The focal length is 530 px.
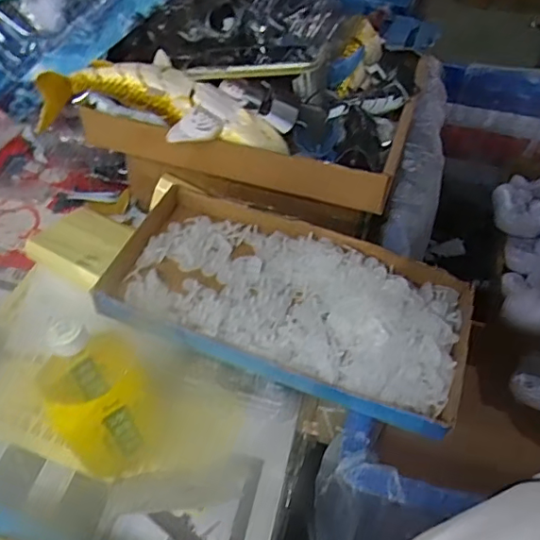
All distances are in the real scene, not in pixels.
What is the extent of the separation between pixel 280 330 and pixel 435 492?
207 millimetres

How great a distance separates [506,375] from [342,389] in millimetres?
464

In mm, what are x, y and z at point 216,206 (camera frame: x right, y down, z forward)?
(-65, -77, 645)

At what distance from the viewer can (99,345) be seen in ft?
1.798

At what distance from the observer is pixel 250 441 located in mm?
587

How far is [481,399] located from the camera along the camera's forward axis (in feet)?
2.735

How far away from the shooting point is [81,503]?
21.66 inches

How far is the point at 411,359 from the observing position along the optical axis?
529mm

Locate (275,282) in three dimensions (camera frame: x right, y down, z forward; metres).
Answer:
(0.006, 0.014, 0.589)

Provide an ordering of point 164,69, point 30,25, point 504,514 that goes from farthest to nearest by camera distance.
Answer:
point 30,25 > point 164,69 > point 504,514

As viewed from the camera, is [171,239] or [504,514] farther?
[171,239]

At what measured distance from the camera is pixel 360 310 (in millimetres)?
555

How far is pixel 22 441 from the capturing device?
0.583 metres

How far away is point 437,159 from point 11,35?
2.054ft

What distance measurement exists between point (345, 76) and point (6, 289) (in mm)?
537

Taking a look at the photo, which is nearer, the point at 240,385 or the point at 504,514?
the point at 504,514

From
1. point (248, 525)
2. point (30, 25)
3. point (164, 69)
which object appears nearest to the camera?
point (248, 525)

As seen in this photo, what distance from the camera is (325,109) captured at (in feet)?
2.014

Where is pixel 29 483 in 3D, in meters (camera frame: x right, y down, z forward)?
(-0.252, 0.224, 0.557)

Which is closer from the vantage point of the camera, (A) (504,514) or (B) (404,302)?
(A) (504,514)

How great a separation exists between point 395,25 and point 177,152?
37.1 cm

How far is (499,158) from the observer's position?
1.095 meters

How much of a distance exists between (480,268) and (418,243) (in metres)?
0.357
